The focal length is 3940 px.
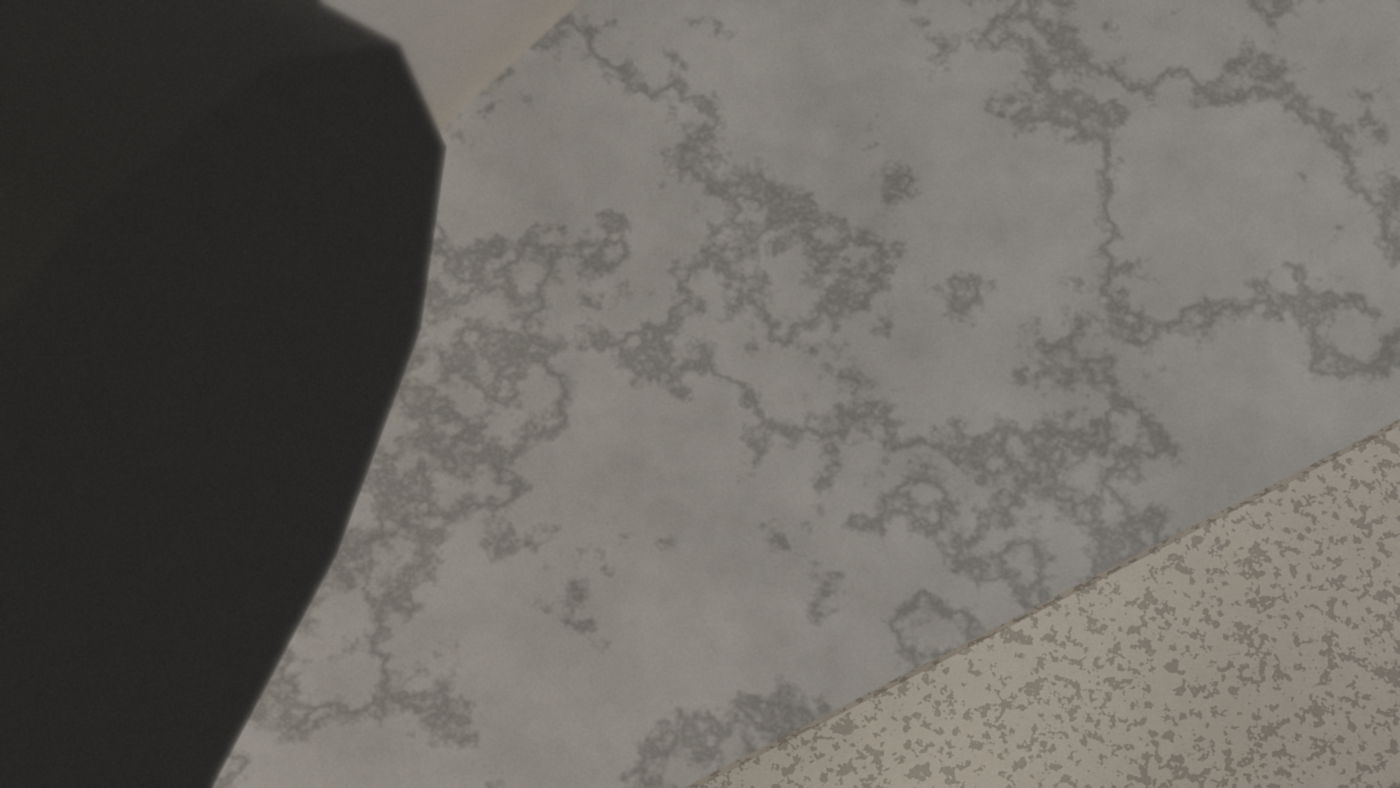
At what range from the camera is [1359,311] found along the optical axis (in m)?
1.68

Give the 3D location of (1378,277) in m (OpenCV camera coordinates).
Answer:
(0.290, -0.050, 1.686)

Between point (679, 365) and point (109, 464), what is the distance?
142.1 cm

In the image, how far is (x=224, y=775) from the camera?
1565 mm

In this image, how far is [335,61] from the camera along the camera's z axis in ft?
0.77

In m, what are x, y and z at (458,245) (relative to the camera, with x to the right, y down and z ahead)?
(-0.103, -0.063, 1.677)

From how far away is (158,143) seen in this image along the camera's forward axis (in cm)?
21.8

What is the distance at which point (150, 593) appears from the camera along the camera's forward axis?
25.3 centimetres

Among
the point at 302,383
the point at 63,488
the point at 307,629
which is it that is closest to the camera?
the point at 63,488

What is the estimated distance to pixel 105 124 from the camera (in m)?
0.22

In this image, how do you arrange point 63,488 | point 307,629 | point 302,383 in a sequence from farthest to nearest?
point 307,629, point 302,383, point 63,488

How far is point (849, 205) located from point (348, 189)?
1.45m

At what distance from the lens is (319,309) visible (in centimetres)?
25.6

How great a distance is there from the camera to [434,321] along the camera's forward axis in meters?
1.66

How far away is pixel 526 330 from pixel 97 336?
1.44 metres

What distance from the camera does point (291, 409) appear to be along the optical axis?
26.1cm

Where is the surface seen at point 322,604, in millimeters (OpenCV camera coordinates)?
(-153, 85, 1600)

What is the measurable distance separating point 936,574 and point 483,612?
186 mm

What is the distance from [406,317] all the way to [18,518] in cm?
5.4

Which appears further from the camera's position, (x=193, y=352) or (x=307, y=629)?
(x=307, y=629)

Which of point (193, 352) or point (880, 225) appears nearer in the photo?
point (193, 352)

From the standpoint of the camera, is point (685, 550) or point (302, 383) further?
point (685, 550)
